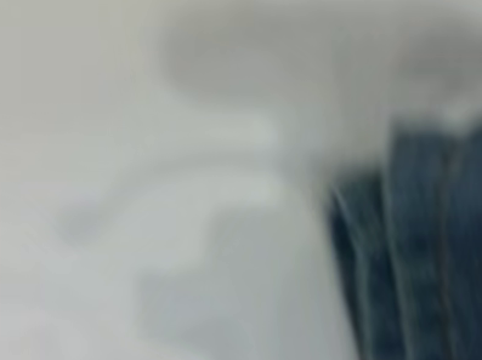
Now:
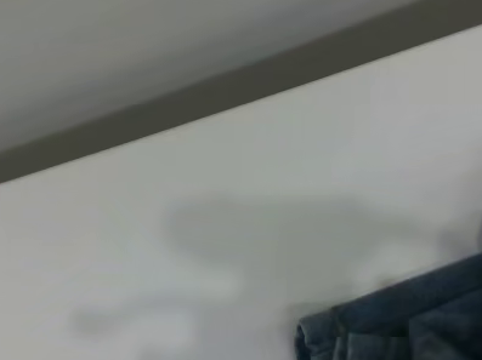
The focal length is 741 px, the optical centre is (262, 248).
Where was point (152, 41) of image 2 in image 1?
out of view
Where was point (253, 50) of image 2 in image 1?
out of view
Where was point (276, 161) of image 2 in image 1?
out of view
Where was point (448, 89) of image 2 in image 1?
out of view
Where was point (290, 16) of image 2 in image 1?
out of view
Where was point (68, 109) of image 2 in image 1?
out of view
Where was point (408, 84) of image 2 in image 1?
out of view
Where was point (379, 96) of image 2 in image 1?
out of view
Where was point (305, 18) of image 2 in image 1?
out of view
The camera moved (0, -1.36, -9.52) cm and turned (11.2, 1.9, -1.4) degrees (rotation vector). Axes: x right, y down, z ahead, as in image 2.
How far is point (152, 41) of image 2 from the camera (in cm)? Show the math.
Same point in image 1: out of view, so can't triangulate
Estimated depth ≈ 33.9 cm
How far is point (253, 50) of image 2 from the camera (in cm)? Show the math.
Same point in image 1: out of view, so can't triangulate
Estimated depth ≈ 35.0 cm
